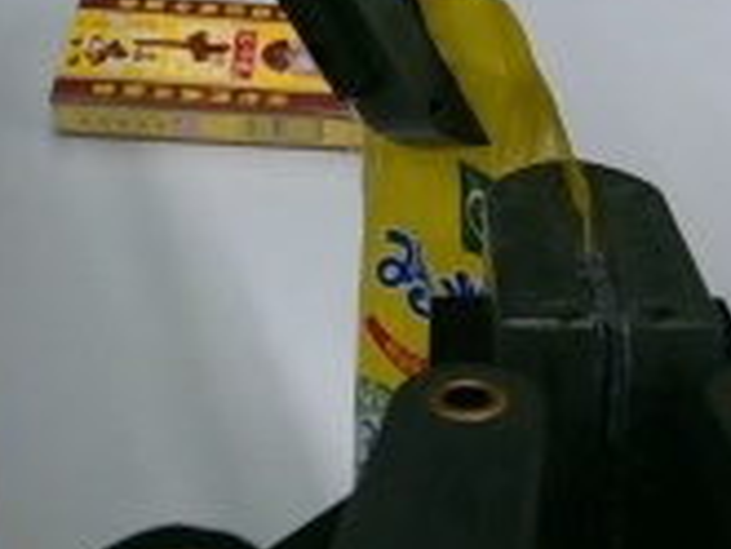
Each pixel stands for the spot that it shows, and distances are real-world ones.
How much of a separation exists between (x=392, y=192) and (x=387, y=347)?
3.4 centimetres

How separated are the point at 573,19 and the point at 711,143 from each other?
91 mm

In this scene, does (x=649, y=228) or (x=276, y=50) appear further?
(x=276, y=50)

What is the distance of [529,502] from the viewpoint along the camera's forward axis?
0.06 m

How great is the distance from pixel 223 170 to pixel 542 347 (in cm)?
31.6

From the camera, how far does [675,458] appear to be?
79mm

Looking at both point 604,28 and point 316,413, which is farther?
point 604,28

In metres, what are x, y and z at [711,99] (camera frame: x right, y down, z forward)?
(0.156, -0.079, 0.415)

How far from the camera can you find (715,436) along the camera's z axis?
2.67 inches

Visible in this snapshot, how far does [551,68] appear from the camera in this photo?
16.63 inches

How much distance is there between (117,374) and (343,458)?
0.08m

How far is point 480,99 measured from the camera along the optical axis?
0.16 meters

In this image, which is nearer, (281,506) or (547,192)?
(547,192)

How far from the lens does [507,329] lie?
0.08m

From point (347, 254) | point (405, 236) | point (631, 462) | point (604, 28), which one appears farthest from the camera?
point (604, 28)

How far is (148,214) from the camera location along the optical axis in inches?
14.67

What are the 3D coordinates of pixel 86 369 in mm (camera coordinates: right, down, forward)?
(-91, 31, 338)

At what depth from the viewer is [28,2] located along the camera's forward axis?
433 millimetres

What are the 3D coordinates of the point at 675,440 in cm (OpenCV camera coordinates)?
(2.6, 1.4, 7.9)

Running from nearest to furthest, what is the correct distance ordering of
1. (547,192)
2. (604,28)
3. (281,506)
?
(547,192) < (281,506) < (604,28)

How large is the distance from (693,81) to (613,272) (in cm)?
36.8

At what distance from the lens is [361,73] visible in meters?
0.16

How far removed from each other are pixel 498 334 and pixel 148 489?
255 mm
